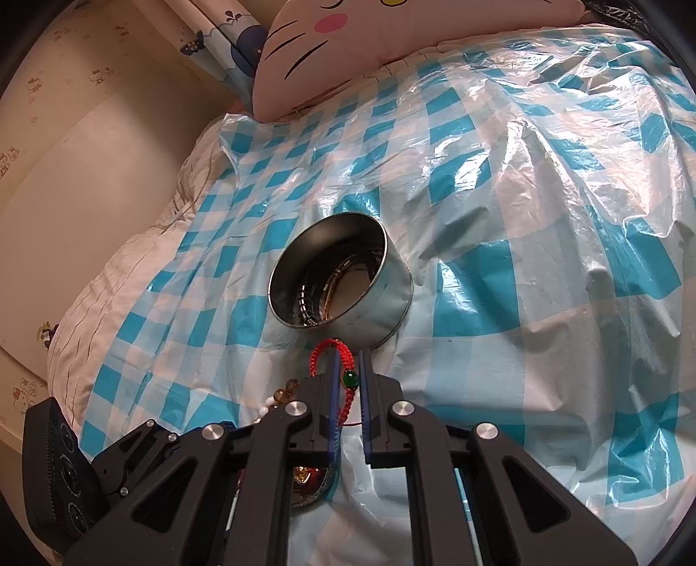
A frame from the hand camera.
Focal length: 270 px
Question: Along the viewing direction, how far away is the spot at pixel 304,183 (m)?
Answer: Close to 0.387 meters.

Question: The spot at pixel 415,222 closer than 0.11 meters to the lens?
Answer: No

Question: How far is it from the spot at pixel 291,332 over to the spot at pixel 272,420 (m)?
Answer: Estimated: 0.159 meters.

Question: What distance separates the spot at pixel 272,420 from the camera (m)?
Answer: It's 0.072 meters away.

